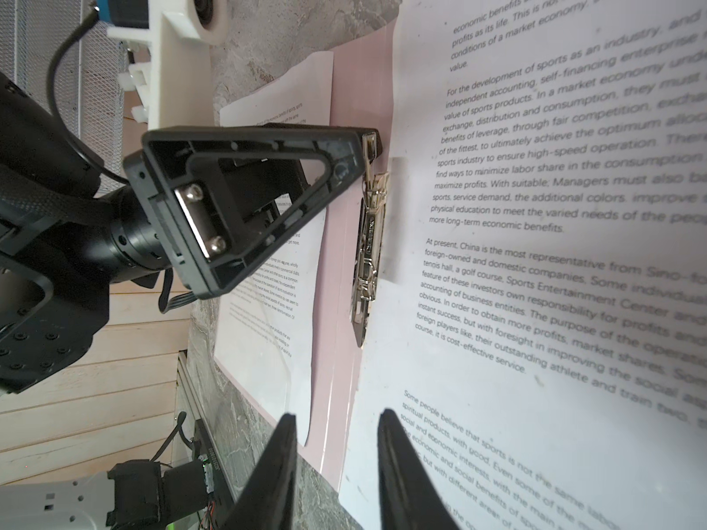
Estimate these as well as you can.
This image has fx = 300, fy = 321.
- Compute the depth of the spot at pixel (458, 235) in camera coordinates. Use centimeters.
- 15.1cm.
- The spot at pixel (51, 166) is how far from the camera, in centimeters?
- 14.0cm.
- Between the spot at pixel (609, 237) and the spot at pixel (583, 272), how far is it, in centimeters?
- 1.3cm.
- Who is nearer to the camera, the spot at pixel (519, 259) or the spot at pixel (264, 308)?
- The spot at pixel (519, 259).
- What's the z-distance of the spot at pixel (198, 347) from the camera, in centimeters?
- 54.3cm.
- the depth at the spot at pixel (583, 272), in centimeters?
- 11.5cm.
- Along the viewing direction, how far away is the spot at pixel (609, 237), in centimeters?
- 11.0cm.
